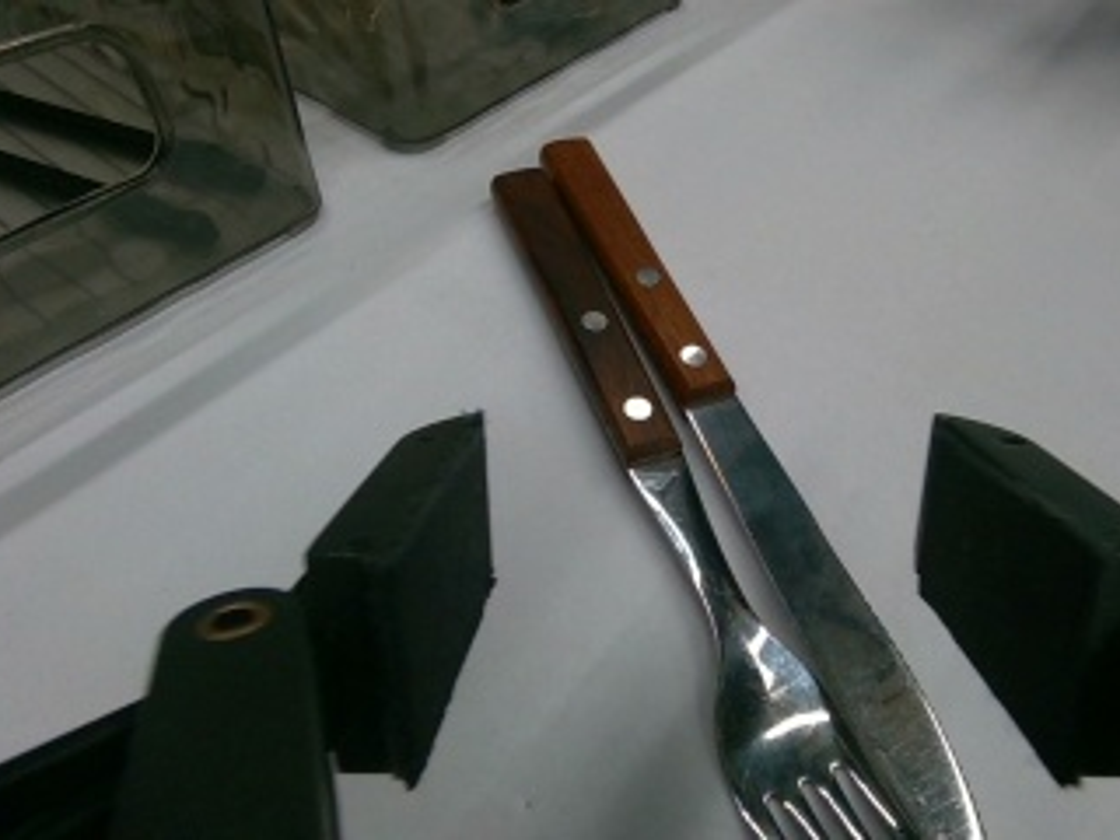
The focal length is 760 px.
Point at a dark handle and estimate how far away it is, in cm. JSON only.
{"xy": [572, 281], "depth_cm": 18.1}
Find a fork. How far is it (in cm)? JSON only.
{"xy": [803, 796], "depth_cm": 12.2}
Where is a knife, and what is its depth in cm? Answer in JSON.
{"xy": [855, 656], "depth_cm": 13.4}
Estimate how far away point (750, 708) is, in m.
0.130
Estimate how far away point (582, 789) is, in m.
0.122
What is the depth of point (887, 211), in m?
0.226
